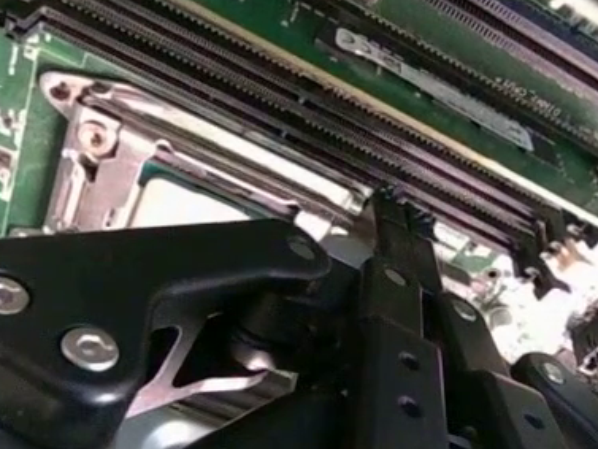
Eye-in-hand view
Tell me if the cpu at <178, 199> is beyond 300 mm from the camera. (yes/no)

no

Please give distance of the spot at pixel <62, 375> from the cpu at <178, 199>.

103 mm

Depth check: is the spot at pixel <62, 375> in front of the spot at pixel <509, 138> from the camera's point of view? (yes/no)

yes

